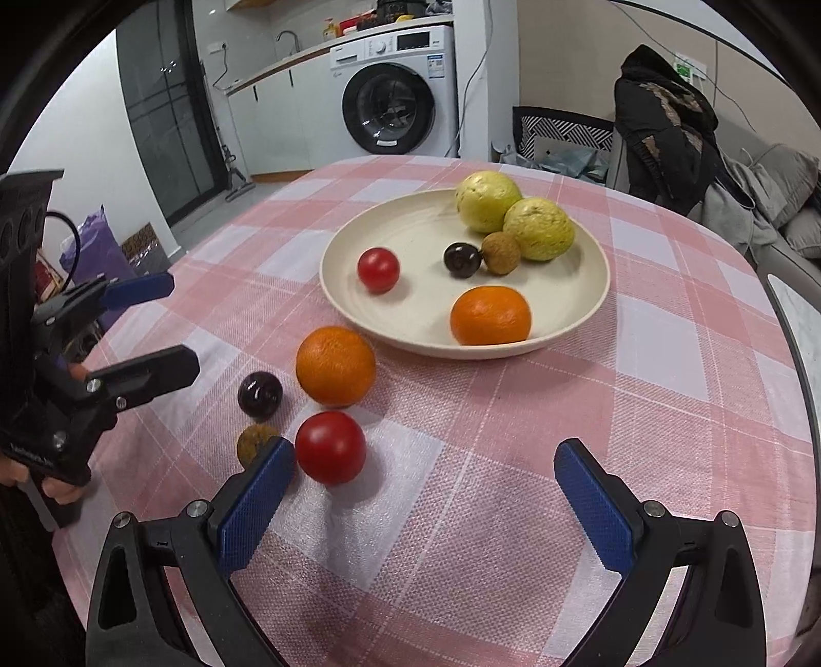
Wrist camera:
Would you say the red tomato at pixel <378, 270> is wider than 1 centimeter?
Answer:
yes
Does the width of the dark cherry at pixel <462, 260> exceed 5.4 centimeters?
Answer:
no
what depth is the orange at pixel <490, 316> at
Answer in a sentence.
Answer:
The estimated depth of the orange at pixel <490, 316> from the camera is 14.4 centimeters.
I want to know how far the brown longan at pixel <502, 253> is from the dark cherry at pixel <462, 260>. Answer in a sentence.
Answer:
Between the brown longan at pixel <502, 253> and the dark cherry at pixel <462, 260>, the distance is 2.7 centimeters.
